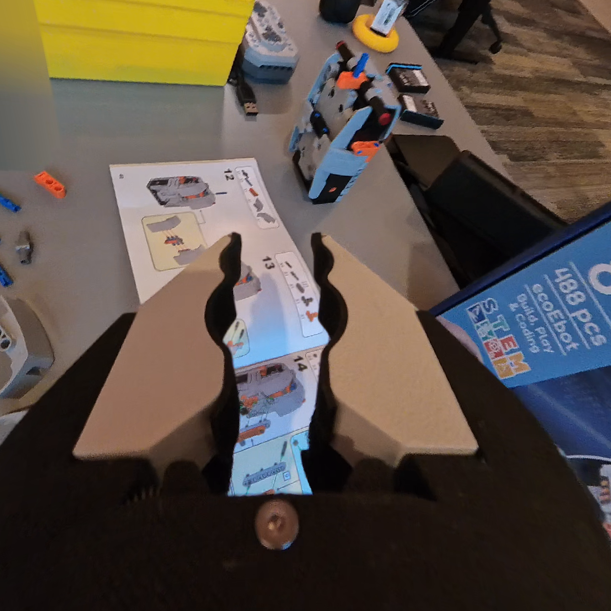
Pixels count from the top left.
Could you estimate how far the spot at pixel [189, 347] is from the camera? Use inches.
Approximately 3.3 in.
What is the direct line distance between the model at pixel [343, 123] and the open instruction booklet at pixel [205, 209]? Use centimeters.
Best guess: 12.5 cm.
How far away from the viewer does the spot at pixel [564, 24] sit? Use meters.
3.139 m or so.
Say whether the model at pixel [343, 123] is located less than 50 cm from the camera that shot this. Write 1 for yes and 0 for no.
1
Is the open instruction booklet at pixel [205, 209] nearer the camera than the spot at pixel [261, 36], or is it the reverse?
The open instruction booklet at pixel [205, 209] is nearer the lens.
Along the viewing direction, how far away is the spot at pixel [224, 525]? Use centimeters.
That's 5.3 cm.
